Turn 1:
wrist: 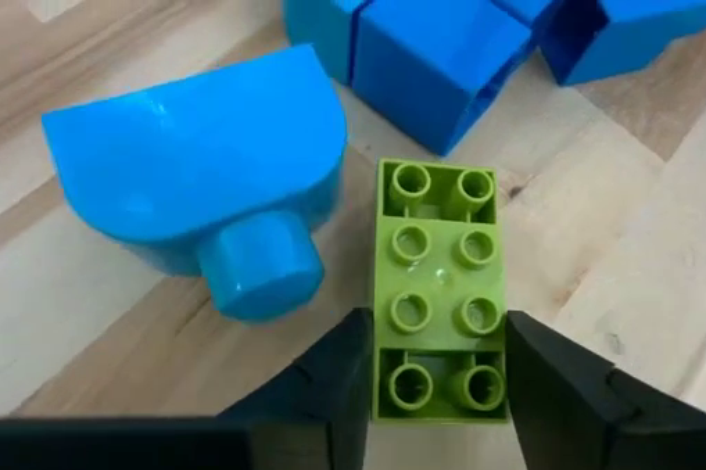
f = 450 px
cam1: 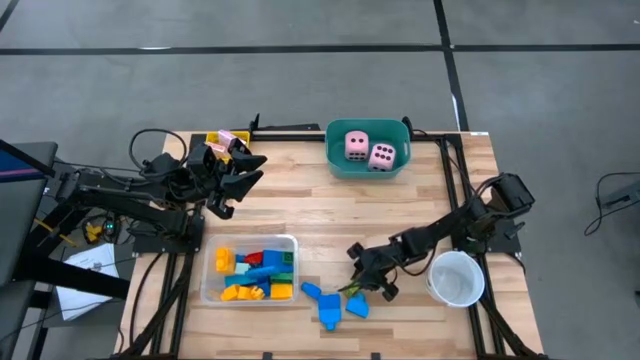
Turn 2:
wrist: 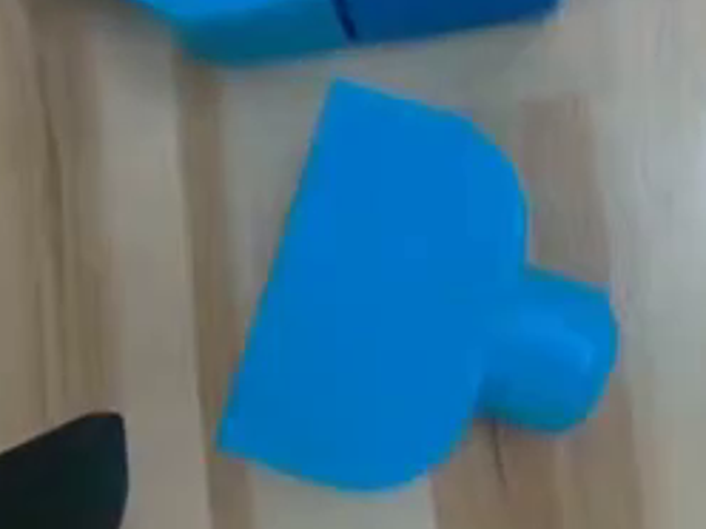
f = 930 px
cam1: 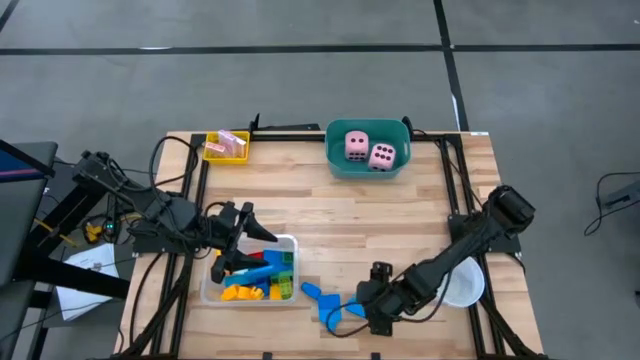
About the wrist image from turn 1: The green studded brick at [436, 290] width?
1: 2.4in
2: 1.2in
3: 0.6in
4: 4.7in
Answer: 2
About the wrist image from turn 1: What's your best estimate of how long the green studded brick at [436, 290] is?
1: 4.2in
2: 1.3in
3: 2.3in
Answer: 3
